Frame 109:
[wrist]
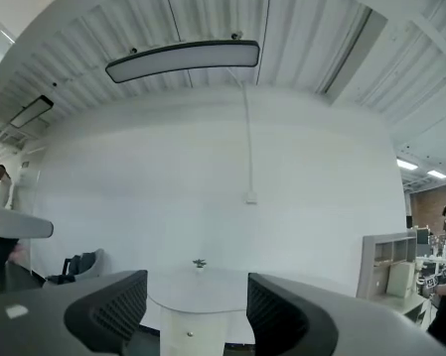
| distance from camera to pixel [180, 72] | 137.1 cm |
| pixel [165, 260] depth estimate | 101.1 cm |
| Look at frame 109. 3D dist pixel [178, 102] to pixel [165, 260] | 154.2 cm |
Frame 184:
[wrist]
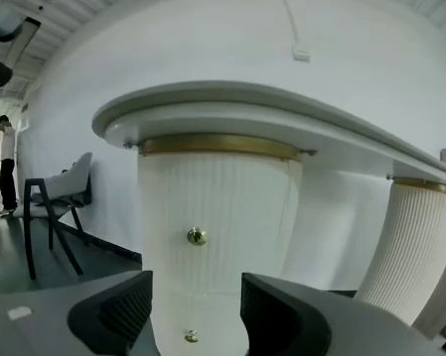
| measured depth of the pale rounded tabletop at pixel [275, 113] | 13.8 cm |
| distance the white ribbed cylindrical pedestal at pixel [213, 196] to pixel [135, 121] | 13.0 cm |
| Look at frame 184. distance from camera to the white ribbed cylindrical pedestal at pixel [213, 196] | 19.4 cm |
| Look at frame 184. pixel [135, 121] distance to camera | 14.3 cm |
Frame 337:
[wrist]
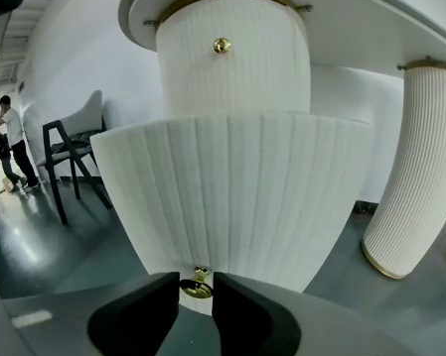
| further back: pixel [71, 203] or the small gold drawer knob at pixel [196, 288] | pixel [71, 203] |
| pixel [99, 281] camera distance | 36.1 cm |
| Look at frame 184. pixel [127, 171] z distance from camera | 80.8 cm |
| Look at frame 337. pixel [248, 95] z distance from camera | 23.8 cm |
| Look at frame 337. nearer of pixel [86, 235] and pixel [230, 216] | pixel [230, 216] |
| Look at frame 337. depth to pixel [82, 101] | 89.6 cm |
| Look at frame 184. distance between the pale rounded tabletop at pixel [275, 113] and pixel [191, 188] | 13.0 cm |
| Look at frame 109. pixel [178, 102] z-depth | 148.9 cm |
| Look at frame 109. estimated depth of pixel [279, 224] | 111.5 cm |
